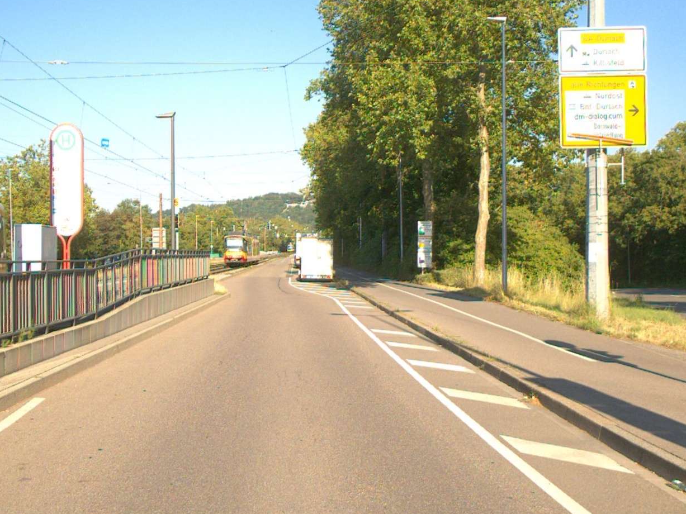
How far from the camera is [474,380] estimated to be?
38.6 ft

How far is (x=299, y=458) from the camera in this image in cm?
695

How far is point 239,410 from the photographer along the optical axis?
9.12 metres

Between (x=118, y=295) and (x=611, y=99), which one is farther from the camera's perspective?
(x=611, y=99)

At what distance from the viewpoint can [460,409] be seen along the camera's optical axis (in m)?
9.44

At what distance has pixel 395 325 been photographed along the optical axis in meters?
21.2

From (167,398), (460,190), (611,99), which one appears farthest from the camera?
(460,190)

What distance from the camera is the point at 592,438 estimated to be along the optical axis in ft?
26.5

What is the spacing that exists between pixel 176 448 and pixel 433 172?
1716 inches

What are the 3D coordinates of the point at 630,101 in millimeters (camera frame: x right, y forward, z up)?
(6618, 21117, 3417)

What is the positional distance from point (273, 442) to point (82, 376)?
4.58 m

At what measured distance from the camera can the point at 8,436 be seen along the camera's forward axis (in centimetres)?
757

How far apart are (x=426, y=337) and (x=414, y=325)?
3052 mm

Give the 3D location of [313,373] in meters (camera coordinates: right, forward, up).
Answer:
(-0.40, 12.20, -1.50)

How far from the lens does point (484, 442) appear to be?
773 cm

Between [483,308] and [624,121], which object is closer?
[624,121]

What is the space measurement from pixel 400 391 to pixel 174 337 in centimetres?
725

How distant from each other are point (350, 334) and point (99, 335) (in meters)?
5.70

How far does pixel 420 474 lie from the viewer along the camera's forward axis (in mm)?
6555

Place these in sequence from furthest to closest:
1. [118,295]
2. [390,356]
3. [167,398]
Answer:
[118,295], [390,356], [167,398]

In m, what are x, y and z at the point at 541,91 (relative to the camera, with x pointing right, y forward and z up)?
(7.61, 34.98, 6.07)

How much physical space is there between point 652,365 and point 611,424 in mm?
5730

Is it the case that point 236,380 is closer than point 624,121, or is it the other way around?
point 236,380
